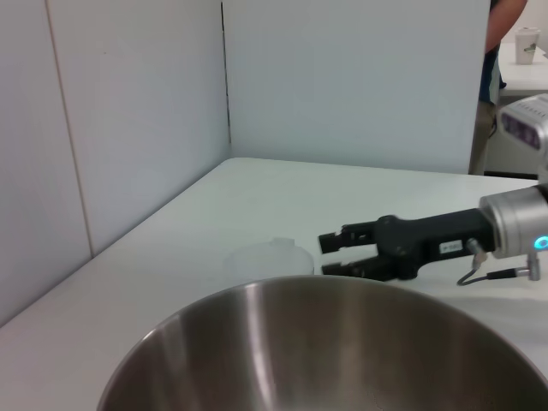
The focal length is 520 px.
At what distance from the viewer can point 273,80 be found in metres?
0.80

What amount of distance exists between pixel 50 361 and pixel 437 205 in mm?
467

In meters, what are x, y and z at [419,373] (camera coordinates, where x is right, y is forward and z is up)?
(0.090, 0.315, -0.100)

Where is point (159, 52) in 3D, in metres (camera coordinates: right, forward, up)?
(-0.130, 0.629, 0.186)

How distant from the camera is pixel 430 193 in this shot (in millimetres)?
689

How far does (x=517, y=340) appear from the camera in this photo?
0.41 meters

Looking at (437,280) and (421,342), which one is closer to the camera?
(421,342)

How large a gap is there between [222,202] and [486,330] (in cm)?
44.7

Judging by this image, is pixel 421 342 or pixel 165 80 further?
pixel 165 80

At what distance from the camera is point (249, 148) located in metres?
0.86

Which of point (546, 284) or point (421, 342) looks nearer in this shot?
point (421, 342)

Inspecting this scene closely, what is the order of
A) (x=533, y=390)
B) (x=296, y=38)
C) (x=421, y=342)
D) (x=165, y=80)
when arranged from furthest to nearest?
(x=296, y=38), (x=165, y=80), (x=421, y=342), (x=533, y=390)

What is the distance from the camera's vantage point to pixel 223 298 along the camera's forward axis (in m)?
0.32

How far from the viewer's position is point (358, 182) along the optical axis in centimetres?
73.3

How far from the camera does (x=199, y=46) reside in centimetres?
72.5

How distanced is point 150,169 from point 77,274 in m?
0.17

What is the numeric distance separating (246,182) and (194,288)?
10.98 inches

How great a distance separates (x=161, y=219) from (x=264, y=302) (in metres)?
0.34

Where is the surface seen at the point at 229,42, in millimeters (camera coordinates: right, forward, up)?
(-59, 794, 251)

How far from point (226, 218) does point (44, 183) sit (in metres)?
0.22

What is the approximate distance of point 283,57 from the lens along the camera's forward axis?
77.7 cm

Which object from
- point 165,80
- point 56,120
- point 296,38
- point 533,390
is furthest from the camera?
point 296,38

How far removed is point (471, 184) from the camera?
711 mm
